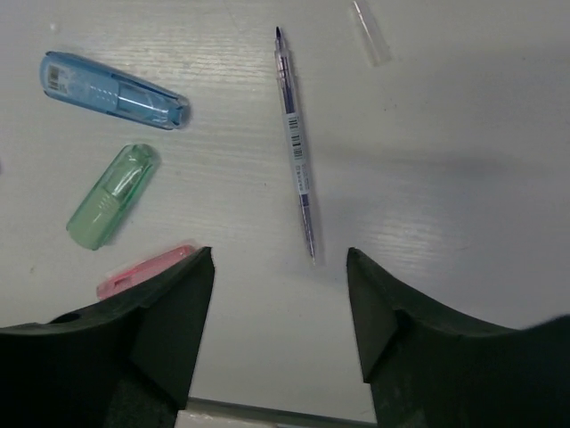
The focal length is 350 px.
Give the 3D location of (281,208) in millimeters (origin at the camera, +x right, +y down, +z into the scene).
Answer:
(-7, -2, 224)

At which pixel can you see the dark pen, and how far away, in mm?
[296,144], 208 mm

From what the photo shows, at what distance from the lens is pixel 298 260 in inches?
9.28

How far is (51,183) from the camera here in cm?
23.7

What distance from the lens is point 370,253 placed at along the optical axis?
0.23 meters

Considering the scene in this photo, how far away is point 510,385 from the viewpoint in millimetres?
41

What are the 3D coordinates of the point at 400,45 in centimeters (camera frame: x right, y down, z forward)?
(5.7, -8.9, 18.5)

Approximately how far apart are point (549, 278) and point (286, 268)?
16.9 cm

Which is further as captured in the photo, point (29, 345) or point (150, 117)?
point (150, 117)

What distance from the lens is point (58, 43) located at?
8.04 inches

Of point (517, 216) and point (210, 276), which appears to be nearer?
point (210, 276)

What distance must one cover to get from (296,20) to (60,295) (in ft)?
0.86

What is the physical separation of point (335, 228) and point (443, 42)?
0.12m

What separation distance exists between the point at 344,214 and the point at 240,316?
0.11 metres

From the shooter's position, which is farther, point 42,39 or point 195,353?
point 42,39

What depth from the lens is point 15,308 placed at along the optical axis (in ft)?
0.92

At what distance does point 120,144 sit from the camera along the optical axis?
22.2 cm

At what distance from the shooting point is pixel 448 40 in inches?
7.15

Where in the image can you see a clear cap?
(370,30)
